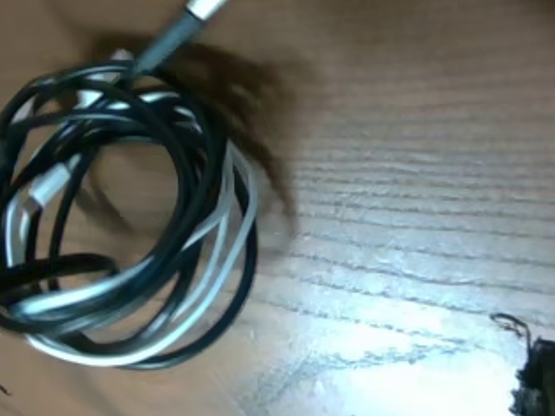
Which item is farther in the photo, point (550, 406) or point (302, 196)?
point (302, 196)

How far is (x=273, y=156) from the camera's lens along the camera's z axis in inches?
8.10

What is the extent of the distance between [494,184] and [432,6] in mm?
58

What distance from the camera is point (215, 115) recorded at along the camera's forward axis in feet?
0.646

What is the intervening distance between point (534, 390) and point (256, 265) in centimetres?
13.4

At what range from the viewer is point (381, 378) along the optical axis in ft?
0.694

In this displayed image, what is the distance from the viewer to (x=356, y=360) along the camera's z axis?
0.699 feet

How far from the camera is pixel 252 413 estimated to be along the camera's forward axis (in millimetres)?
236

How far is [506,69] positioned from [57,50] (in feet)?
0.559

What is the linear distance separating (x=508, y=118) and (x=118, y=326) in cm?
17.7

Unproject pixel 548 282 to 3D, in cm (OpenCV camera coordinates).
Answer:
(8.3, 2.3, 18.3)

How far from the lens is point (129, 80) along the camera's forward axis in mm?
206

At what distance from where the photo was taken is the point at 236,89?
205 mm

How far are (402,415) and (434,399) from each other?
0.014 metres

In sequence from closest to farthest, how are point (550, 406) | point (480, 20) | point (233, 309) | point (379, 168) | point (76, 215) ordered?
point (550, 406)
point (480, 20)
point (379, 168)
point (233, 309)
point (76, 215)

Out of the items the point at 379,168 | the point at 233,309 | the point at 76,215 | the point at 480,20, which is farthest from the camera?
the point at 76,215

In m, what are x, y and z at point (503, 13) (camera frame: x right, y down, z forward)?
(0.065, -0.057, 0.170)

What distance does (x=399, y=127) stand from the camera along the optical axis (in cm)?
18.8

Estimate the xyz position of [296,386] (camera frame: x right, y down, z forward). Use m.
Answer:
(0.007, 0.069, 0.225)

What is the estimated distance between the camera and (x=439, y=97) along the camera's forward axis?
0.182 meters

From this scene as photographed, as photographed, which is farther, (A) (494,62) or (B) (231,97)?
(B) (231,97)

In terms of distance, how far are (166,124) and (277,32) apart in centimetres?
4.9

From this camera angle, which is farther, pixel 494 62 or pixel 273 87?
pixel 273 87
